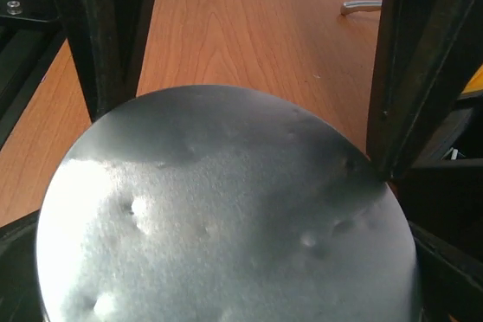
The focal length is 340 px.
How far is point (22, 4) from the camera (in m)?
0.289
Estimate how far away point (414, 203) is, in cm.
18.1
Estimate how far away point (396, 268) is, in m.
0.070
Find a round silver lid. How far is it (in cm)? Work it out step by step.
Pixel: (209, 204)
Edges: (43, 204), (397, 204)
Apparent span = 397 - 43 = 354 px
Real span ~ 8.0 cm
Distance from the camera = focal length * real span / apparent span = 340 * 8.0 / 354 = 7.7 cm
